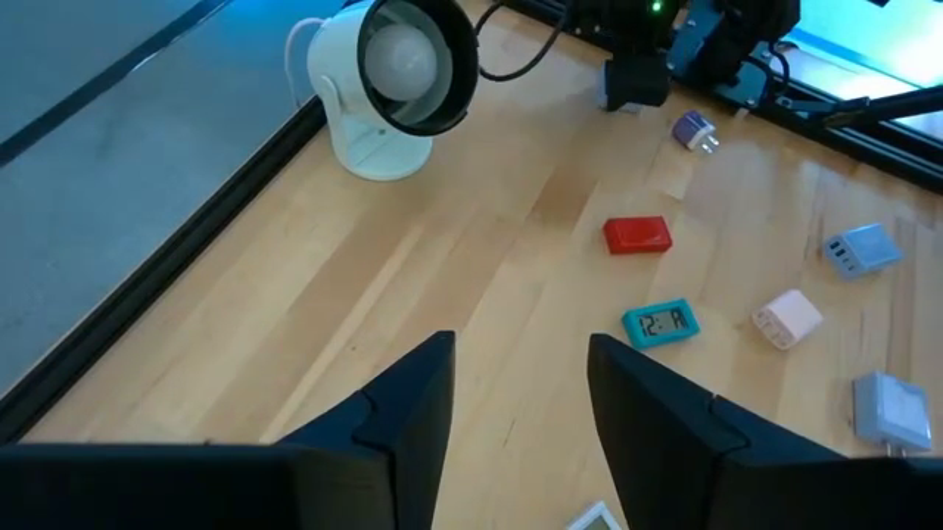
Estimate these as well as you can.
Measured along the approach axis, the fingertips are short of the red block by 367 mm.
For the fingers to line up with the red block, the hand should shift 151 mm to the right.
